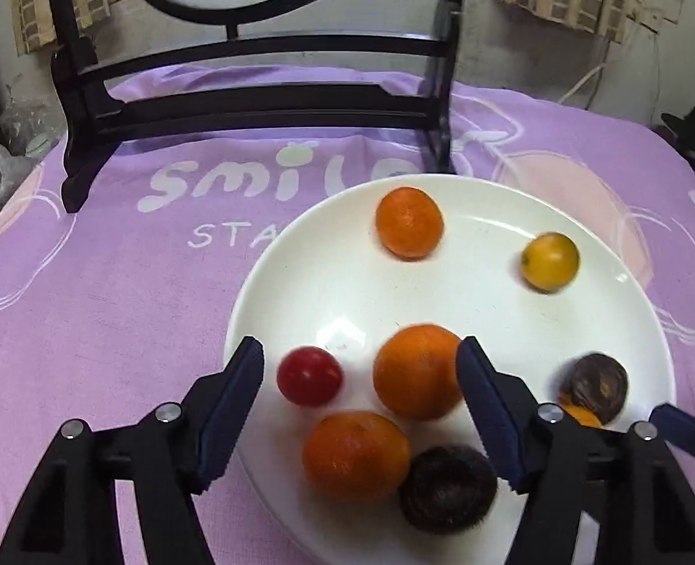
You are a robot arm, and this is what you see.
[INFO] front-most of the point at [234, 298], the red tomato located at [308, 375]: The red tomato located at [308, 375]
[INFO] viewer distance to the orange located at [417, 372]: 0.143m
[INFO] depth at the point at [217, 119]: 0.276m
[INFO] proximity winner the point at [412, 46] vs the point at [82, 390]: The point at [82, 390]
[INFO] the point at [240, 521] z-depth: 0.134m
